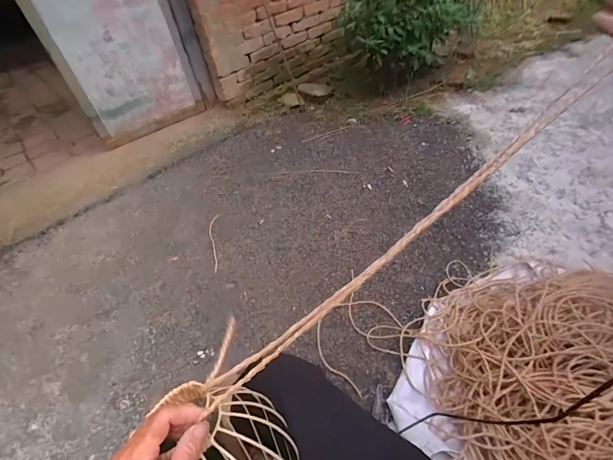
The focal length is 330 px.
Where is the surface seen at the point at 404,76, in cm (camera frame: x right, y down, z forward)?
(67.2, -105.2, 223.6)

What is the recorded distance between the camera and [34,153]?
216.1cm

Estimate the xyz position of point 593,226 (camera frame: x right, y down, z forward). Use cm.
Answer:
(111.2, -1.4, 126.2)

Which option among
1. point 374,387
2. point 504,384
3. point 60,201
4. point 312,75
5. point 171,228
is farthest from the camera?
point 312,75

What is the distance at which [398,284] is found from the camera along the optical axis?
1115 mm

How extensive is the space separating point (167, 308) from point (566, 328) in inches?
45.50

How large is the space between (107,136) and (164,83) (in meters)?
0.463

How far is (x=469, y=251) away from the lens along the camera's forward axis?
1217 millimetres

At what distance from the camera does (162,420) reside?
0.291 metres

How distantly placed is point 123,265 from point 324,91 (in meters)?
1.826

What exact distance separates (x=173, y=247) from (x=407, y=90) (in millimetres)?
1906

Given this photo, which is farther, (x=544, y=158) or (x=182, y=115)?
(x=182, y=115)

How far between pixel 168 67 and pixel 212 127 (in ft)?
1.344

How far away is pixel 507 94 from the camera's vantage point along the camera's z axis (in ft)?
7.545

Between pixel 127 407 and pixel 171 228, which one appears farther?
pixel 171 228

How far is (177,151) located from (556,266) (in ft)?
6.092

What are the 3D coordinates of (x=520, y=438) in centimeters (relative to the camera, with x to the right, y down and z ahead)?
(45.3, 44.2, 69.0)

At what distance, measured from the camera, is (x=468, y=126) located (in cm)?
189.8

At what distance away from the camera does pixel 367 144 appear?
1.845 m

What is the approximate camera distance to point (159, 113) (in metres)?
2.032

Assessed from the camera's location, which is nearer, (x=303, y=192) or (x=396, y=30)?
(x=303, y=192)

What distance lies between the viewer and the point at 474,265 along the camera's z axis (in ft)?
3.835

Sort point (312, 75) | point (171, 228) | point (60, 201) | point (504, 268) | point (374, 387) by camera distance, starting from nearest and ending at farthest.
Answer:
point (374, 387)
point (504, 268)
point (171, 228)
point (60, 201)
point (312, 75)
